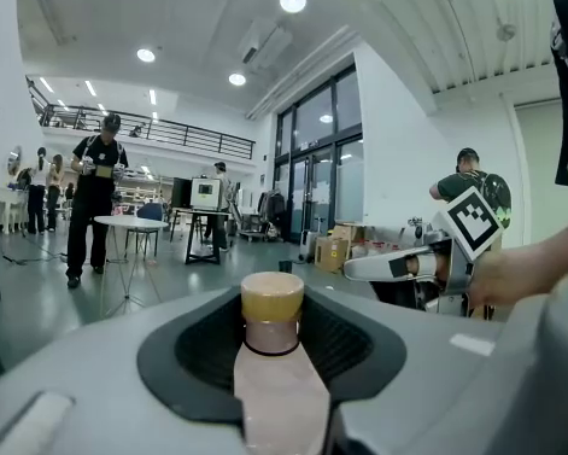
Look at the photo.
1. Please tell me the depth of the surface at (317,239) as seen from the camera. A rough figure will do.
2.9 meters.
2. What's the camera depth reading for the surface at (279,219)? A rough figure will do.
5.0 meters.
3. how far is it the surface at (345,248) to the surface at (193,127)
A rough figure will do.
5.7 meters.
4. How far from the camera would you say the surface at (193,127) is? A rough figure will do.
4.9 meters.
5. How far into the scene is the surface at (294,120), counting from the camera? A rough figure will do.
4.9 meters.
6. Is the surface at (345,248) more in the foreground than the surface at (222,60)? Yes or no?
Yes.
